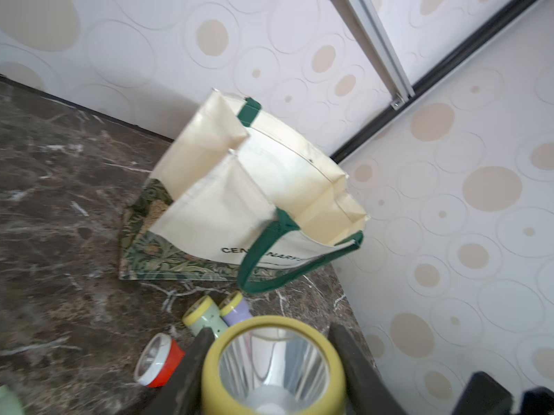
A straight line from pixel (x=59, y=353) to the cream tote bag near (x=228, y=187) would be 23 cm long.
The camera is separated from pixel (x=431, y=324) by 62 cm.
From the viewpoint of this photo, the cream tote bag near (x=228, y=187) is 22 cm away.
Comparing pixel (x=487, y=303) and pixel (x=6, y=38), the more distant object is pixel (x=487, y=303).
The segment joining pixel (x=142, y=75) and pixel (x=487, y=303) has a length of 87 cm.
Of pixel (x=59, y=353) and pixel (x=142, y=75), the camera is closer to pixel (x=59, y=353).
